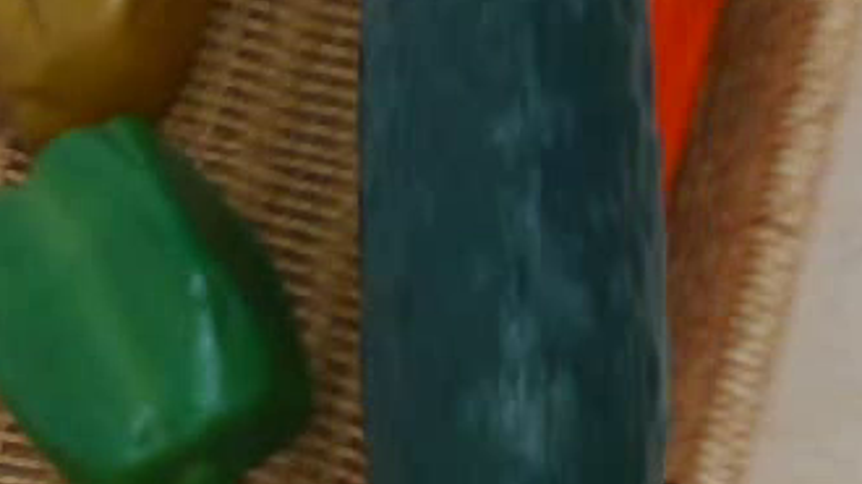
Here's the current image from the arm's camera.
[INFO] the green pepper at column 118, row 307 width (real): 7.0 cm.
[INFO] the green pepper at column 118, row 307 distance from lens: 33.2 cm.
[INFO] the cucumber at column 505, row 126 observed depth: 16.1 cm.
